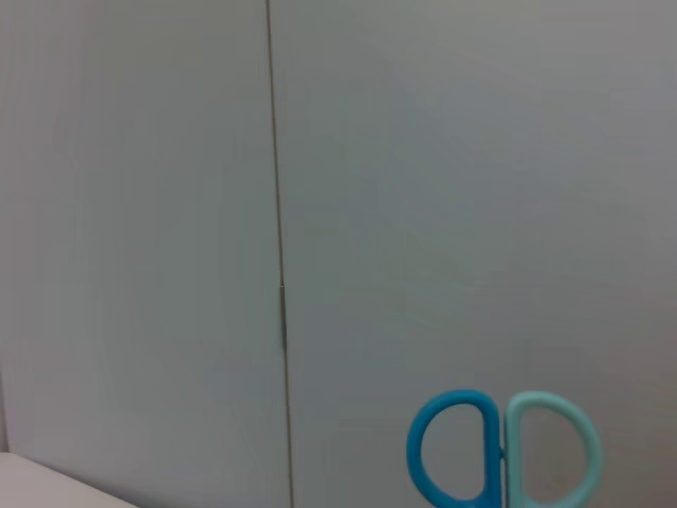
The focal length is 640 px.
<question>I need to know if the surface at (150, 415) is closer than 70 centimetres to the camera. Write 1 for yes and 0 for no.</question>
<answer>1</answer>
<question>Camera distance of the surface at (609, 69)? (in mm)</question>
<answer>312</answer>
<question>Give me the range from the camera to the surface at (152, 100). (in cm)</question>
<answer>50.3</answer>
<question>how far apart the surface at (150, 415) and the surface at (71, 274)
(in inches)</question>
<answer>6.1</answer>
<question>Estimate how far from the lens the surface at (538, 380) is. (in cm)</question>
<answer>34.8</answer>
